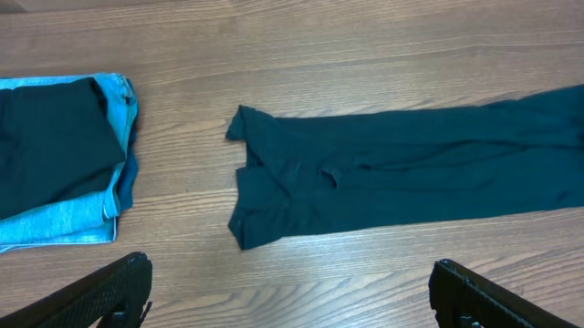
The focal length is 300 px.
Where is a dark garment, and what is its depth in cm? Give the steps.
Pixel: (61, 153)
Opposite edges: (49, 86), (64, 200)
Span in pixels = √((64 - 49)² + (200 - 86)²) = 115 px
True span ≈ 15.2 cm
Depth = focal length × true span / span in pixels = 300 × 15.2 / 115 = 39.7 cm
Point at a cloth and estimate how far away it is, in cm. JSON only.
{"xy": [74, 221], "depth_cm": 40.6}
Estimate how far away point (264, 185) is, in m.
0.48
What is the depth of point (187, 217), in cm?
47.7
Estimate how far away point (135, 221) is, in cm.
47.2
